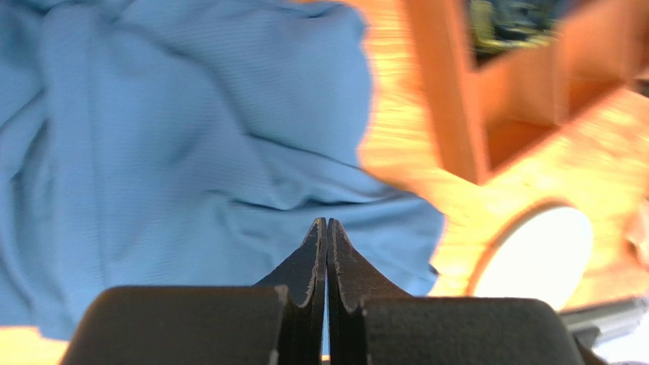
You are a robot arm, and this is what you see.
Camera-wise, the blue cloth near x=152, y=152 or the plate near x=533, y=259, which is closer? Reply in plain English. That would be the blue cloth.
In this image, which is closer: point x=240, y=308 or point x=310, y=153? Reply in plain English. Closer: point x=240, y=308
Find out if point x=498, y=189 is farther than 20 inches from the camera No.
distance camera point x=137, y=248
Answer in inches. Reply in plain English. The depth is 6.7 inches.
